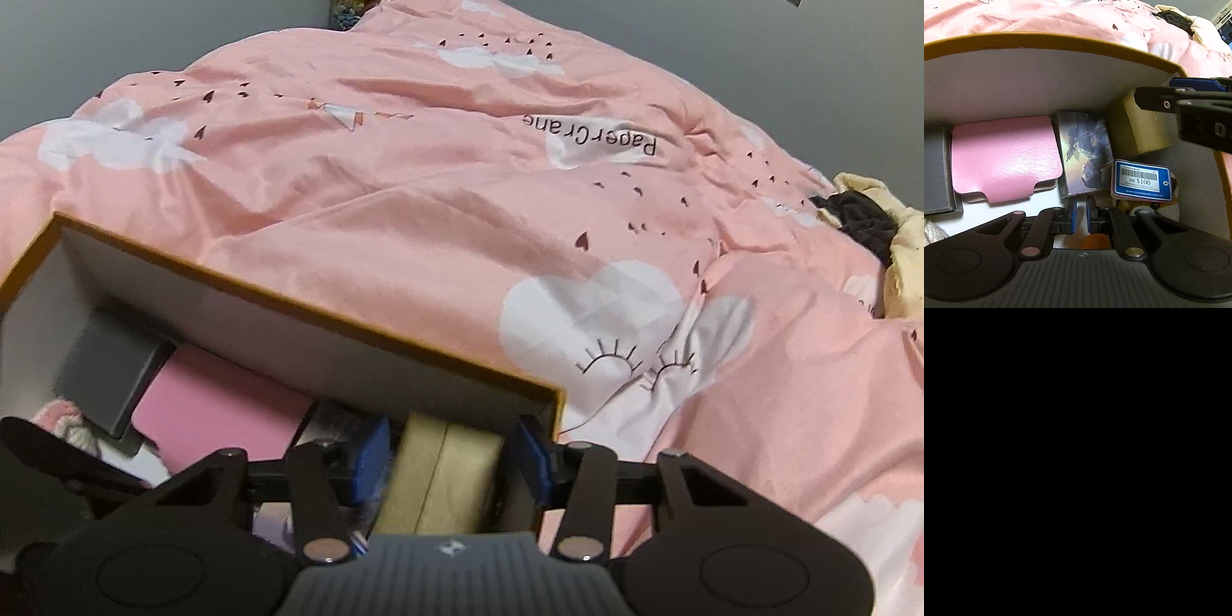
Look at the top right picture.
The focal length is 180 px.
**Question:** Say how far the storage box @ (x=1034, y=78) is from point (x=1055, y=114). (Unit: mm) No need to be exact.
**Answer:** 63 mm

**Question:** how far away is point (x=1121, y=192) from the camera in this shot
(Unit: mm) No need to be exact.
**Answer:** 147 mm

**Question:** Does the plush toy @ (x=1175, y=202) fall at a range of less than 200 mm from the camera?
**Answer:** yes

**Question:** Is point (x=1055, y=114) more remote from the camera than the storage box @ (x=1034, y=78)?
**Answer:** yes

**Question:** What's farther from the viewpoint: point (x=986, y=180) or point (x=1019, y=63)?
**Answer:** point (x=986, y=180)

**Question:** how far apart the plush toy @ (x=1175, y=202) and point (x=1121, y=192)
(Unit: mm) No need to be exact.
**Answer:** 57 mm

**Question:** Please tell me the depth of point (x=1099, y=106) as seen from the camera. (Unit: mm) No need to be exact.
**Answer:** 194 mm

**Question:** Could you estimate how far point (x=1012, y=87) is from the camera, in mm? No need to be exact.
**Answer:** 123 mm

